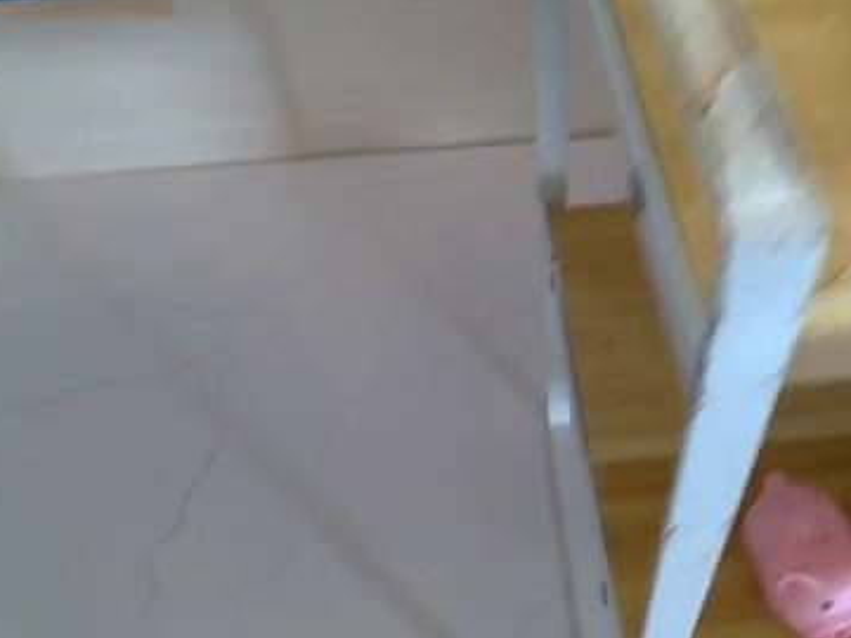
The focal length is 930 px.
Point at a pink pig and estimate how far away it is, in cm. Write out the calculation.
Position in the image: (811, 563)
Endpoints: (768, 605), (844, 517)
Apparent span = √((844 − 768)² + (605 − 517)²) = 116 px
True span ≈ 3.4 cm
Depth = focal length × true span ÷ apparent span = 930 × 3.4 ÷ 116 = 27.3 cm
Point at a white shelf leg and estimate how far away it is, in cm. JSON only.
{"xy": [559, 109], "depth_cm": 33.3}
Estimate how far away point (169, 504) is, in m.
0.481
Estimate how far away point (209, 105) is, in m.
0.576
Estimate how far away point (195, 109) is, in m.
0.578
